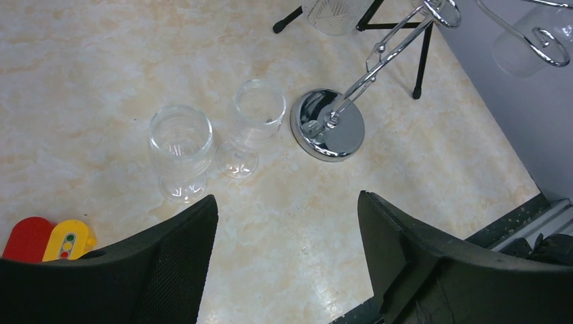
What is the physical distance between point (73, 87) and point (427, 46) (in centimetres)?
63.0

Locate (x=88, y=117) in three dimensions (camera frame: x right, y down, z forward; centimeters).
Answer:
(-30.3, -6.6, 43.2)

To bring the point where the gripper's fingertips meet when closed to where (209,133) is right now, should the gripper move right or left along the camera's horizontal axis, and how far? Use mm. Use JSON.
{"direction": "left", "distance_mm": 83}

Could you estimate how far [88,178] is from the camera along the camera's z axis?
40.4 centimetres

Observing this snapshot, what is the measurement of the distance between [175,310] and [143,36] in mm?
541

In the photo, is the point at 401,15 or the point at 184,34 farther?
the point at 401,15

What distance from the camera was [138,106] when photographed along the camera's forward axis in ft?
1.52

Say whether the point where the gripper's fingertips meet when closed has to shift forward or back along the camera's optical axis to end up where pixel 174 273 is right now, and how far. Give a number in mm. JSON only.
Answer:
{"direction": "back", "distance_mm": 56}

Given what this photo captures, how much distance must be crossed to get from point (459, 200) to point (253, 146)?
0.47 metres

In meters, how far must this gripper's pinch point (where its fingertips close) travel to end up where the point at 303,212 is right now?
0.34

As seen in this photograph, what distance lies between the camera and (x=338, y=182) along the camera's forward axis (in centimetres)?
52.4

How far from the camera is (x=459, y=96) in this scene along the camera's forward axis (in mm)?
712

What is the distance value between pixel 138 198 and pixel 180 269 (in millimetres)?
366

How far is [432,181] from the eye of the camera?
59.1 centimetres

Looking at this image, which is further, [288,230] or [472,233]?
[472,233]

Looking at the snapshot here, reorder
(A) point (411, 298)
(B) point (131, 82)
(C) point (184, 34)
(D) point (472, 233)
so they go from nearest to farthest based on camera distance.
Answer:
(A) point (411, 298) → (B) point (131, 82) → (C) point (184, 34) → (D) point (472, 233)

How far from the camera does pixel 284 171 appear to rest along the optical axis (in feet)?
1.64

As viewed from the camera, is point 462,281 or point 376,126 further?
point 376,126

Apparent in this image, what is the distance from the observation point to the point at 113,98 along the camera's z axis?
1.488ft

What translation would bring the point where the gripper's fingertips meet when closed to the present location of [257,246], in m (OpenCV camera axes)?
(-0.052, 0.109, 0.293)

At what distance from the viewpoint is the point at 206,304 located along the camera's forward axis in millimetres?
394

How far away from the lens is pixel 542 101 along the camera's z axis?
679 mm

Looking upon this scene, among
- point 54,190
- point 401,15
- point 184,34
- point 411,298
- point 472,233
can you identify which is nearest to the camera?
point 411,298

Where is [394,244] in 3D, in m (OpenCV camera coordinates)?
(0.035, 0.028, 0.098)

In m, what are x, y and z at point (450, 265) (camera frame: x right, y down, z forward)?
(0.036, 0.023, 0.065)

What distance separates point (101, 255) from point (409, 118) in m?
0.65

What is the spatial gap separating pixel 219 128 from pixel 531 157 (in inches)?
29.95
